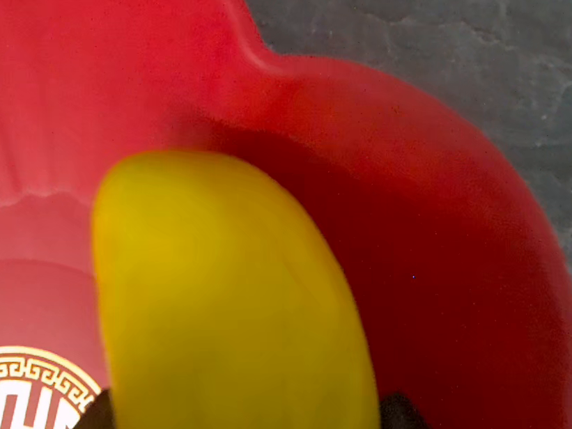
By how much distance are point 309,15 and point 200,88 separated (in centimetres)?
4.5

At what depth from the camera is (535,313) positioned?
86 mm

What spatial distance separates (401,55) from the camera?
125mm

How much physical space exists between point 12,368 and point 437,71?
134 millimetres

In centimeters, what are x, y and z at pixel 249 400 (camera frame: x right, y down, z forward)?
(-0.6, 2.6, 7.6)

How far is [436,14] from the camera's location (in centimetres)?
12.4

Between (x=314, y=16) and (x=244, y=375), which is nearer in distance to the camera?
(x=244, y=375)

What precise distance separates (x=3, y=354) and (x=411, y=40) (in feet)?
0.435

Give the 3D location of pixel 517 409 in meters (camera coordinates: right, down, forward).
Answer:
(0.039, 0.030, 0.087)

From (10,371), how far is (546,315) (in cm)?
12.4

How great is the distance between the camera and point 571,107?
0.131m

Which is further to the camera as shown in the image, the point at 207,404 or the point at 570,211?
the point at 570,211

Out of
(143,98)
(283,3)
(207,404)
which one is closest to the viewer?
(207,404)

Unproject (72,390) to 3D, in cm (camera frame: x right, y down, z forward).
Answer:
(-5.5, 4.1, 12.5)

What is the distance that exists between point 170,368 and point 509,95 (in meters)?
0.110

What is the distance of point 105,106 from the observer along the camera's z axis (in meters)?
0.102

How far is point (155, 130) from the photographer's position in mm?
105

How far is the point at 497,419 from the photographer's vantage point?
0.294 feet

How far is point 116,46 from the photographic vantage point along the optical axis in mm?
91

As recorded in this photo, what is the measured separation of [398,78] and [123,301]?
0.290 feet

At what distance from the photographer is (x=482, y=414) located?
92 mm

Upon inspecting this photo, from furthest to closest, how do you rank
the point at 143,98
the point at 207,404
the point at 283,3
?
the point at 283,3, the point at 143,98, the point at 207,404
